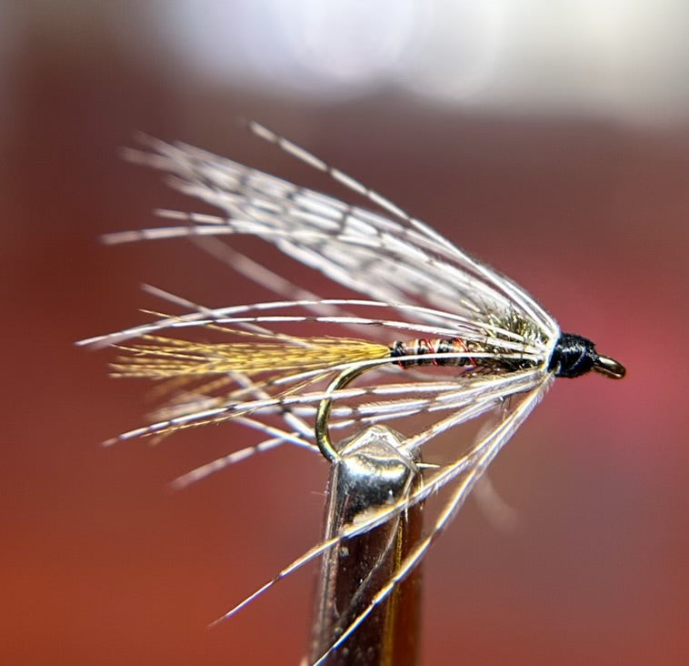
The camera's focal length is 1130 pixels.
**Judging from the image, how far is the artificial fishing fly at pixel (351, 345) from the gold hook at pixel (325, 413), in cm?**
0.4 cm

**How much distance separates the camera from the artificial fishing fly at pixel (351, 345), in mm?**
54 mm

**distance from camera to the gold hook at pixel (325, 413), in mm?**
51 mm

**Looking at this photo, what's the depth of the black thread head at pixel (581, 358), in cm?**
5.4 cm

